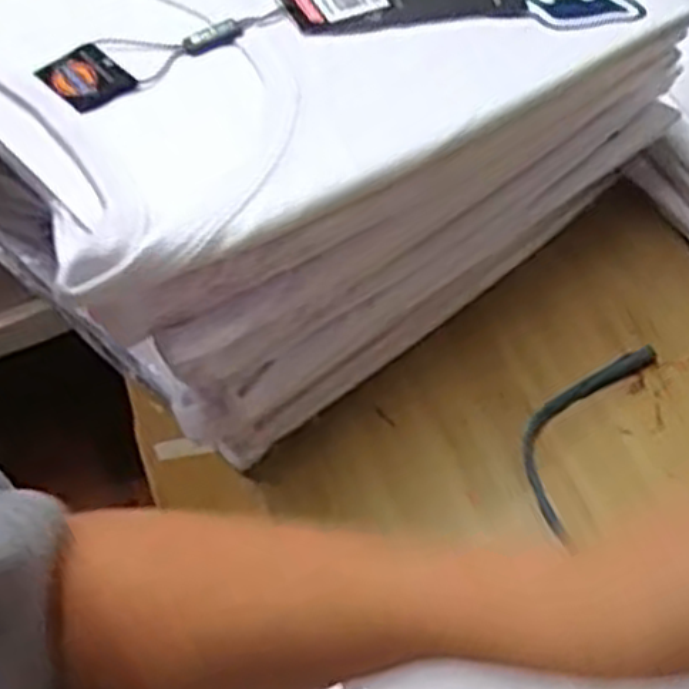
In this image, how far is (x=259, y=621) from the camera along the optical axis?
30.0 centimetres

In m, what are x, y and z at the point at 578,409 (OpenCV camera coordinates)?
(0.129, 0.035, 0.542)

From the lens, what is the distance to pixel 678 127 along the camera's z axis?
0.620 m

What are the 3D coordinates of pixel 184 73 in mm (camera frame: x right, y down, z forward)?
(-70, -123, 510)

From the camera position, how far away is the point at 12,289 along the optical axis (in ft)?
4.490

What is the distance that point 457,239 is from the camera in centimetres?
54.1

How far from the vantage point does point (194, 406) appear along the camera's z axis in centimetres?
48.9

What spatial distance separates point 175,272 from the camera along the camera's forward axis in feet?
1.345

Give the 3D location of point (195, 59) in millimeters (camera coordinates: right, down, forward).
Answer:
(-65, -130, 510)

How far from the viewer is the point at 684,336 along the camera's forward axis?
562mm

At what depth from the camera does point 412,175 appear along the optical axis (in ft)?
1.526

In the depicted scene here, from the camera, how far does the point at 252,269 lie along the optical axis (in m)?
0.442
